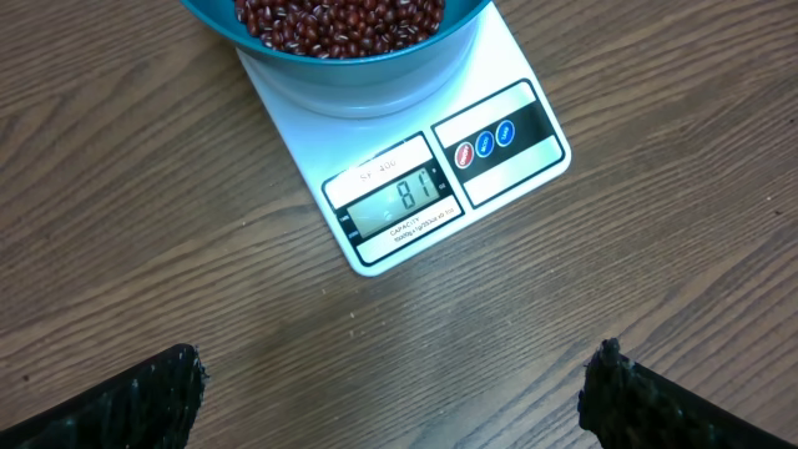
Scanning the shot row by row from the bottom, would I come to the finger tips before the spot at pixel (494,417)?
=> no
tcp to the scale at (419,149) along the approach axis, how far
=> ~16.1 cm
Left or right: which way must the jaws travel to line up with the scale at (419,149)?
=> right
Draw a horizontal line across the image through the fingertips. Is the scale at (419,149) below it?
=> no
